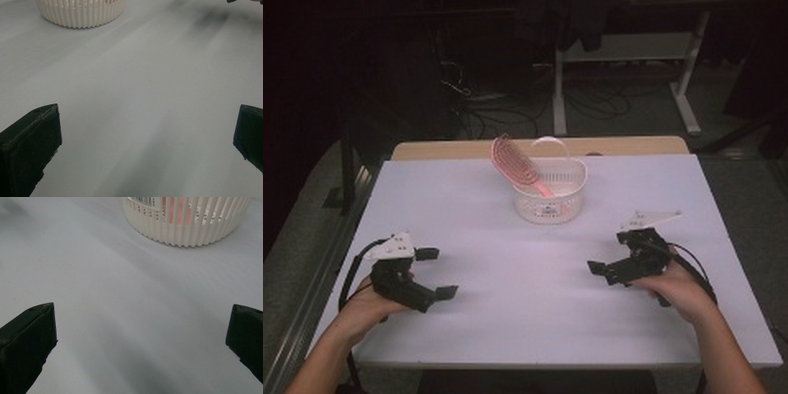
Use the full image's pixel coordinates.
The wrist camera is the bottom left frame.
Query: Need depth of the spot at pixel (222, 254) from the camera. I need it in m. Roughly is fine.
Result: I'd say 0.20 meters.
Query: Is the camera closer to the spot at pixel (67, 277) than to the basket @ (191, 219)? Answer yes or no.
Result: No.
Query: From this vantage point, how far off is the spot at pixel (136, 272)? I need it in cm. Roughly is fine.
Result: 19 centimeters, roughly.
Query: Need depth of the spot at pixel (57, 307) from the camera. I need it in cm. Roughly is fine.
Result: Depth: 18 centimeters.
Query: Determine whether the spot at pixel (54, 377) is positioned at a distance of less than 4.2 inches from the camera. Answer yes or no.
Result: No.
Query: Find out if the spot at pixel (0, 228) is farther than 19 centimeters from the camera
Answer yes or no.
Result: Yes.
